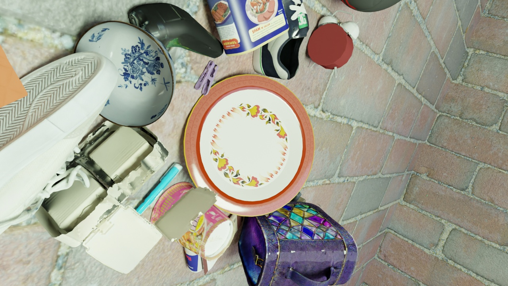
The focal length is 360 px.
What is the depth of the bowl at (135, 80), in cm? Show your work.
Opposite edges: (125, 22), (126, 126)
True size parallel to the image plane: about 11.4 cm
Size in pixels = sqrt((126 - 125)^2 + (126 - 22)^2) = 104 px
Distance = focal length * true size / size in pixels = 360 * 11.4 / 104 = 39.5 cm
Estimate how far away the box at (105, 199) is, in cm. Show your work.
Opposite edges: (147, 128), (71, 246)
True size parallel to the image plane: about 15.7 cm
Size in pixels = sqrt((147 - 71)^2 + (246 - 128)^2) = 140 px
Distance = focal length * true size / size in pixels = 360 * 15.7 / 140 = 40.4 cm
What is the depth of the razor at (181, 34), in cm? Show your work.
Opposite edges: (139, 4), (217, 57)
True size parallel to the image plane: about 12.0 cm
Size in pixels = sqrt((217 - 139)^2 + (57 - 4)^2) = 94 px
Distance = focal length * true size / size in pixels = 360 * 12.0 / 94 = 46.0 cm
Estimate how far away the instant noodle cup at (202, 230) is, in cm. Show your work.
Opposite edges: (161, 195), (229, 245)
True size parallel to the image plane: about 13.6 cm
Size in pixels = sqrt((229 - 161)^2 + (245 - 195)^2) = 84 px
Distance = focal length * true size / size in pixels = 360 * 13.6 / 84 = 58.3 cm
